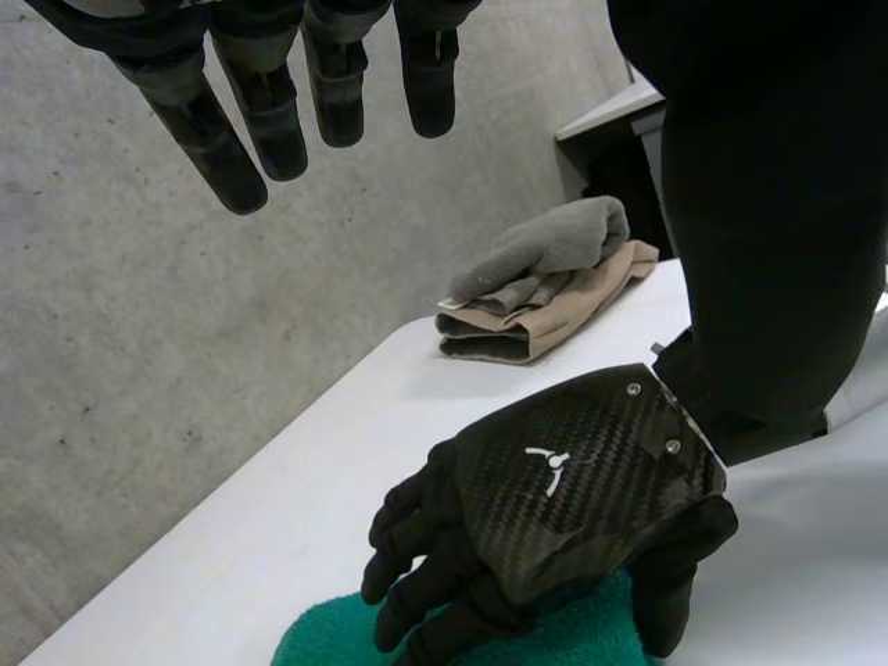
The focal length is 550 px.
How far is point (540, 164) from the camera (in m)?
1.55
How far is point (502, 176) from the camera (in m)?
1.37
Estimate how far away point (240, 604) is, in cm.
44.3
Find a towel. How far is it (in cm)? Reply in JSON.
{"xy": [519, 336], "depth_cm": 63.7}
